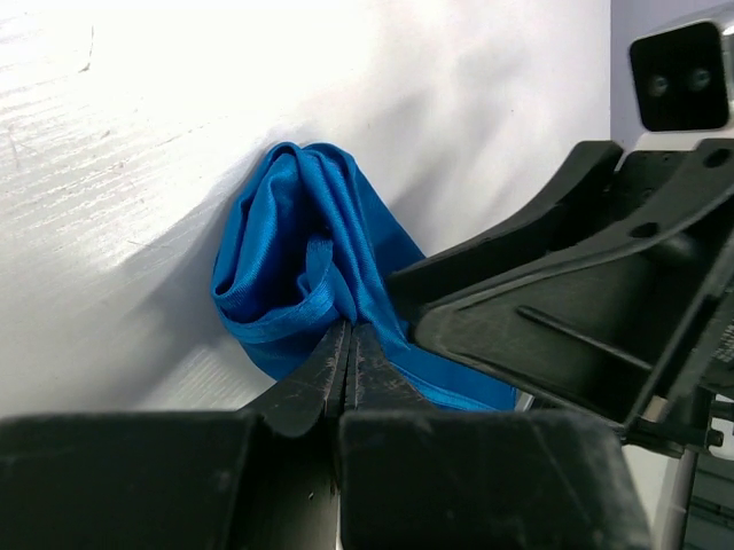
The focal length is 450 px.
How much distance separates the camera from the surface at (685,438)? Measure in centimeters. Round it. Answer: The surface at (685,438) sits 40 centimeters from the camera.
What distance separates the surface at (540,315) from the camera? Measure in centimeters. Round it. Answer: Seen from the camera, the surface at (540,315) lies at a depth of 14 centimeters.
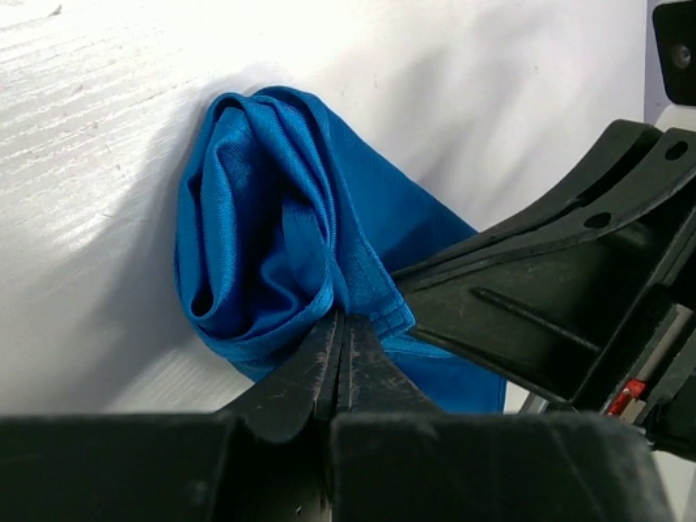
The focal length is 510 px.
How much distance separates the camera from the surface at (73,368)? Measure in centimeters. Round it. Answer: The surface at (73,368) sits 13 centimeters from the camera.
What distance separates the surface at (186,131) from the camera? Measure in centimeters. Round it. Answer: Seen from the camera, the surface at (186,131) lies at a depth of 15 centimeters.
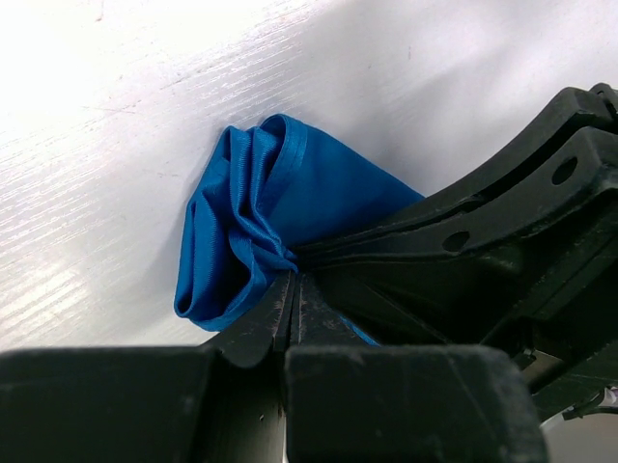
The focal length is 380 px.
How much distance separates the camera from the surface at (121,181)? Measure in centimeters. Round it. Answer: The surface at (121,181) sits 13 centimeters from the camera.
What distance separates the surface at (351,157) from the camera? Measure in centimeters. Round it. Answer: Seen from the camera, the surface at (351,157) lies at a depth of 16 centimeters.
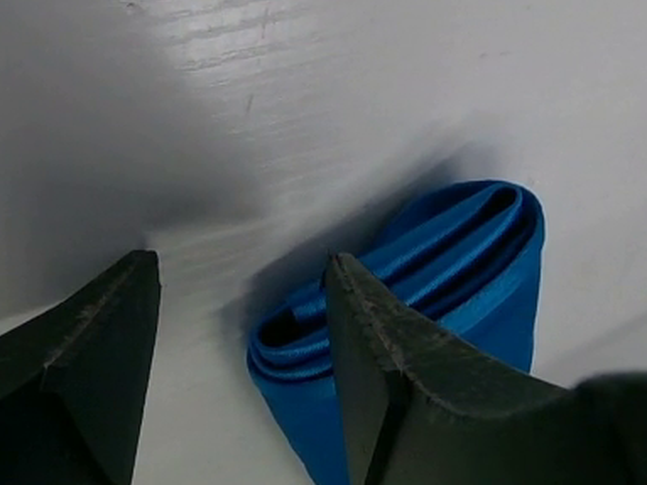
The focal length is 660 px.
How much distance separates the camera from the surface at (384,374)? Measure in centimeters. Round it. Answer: The surface at (384,374) sits 9 centimeters from the camera.
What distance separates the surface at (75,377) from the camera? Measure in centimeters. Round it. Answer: Seen from the camera, the surface at (75,377) lies at a depth of 9 centimeters.
